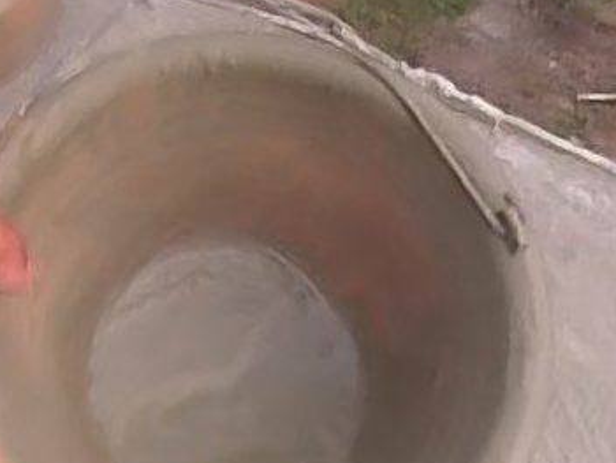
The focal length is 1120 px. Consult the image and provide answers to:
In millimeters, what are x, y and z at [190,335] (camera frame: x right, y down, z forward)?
(-65, 57, 620)

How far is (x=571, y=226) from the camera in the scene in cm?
70.4

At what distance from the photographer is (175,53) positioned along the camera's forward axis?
510 mm

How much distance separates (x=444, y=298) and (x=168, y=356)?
160mm

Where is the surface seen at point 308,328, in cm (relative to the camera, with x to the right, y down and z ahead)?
(0.0, 5.2, 61.6)

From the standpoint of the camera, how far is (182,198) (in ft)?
1.932

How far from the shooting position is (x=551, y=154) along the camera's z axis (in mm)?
738

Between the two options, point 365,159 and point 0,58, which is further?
point 0,58

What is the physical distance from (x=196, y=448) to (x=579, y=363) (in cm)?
22.4

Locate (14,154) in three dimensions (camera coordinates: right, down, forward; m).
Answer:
(-0.126, -0.033, 0.475)

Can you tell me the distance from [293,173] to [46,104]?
0.141 meters

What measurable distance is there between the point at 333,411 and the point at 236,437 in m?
0.052

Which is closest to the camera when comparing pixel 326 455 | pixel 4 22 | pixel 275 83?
pixel 275 83

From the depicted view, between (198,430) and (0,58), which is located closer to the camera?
(198,430)

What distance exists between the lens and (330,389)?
59.7 centimetres

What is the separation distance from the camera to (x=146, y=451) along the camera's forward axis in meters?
0.585

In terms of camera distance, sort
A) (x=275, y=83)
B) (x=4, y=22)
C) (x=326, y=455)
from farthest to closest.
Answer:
(x=4, y=22) > (x=326, y=455) > (x=275, y=83)

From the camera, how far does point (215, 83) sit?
1.677 ft

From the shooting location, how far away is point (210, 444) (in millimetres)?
587

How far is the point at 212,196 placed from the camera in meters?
0.600

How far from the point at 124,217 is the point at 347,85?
0.450ft

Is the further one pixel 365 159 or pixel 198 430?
pixel 198 430
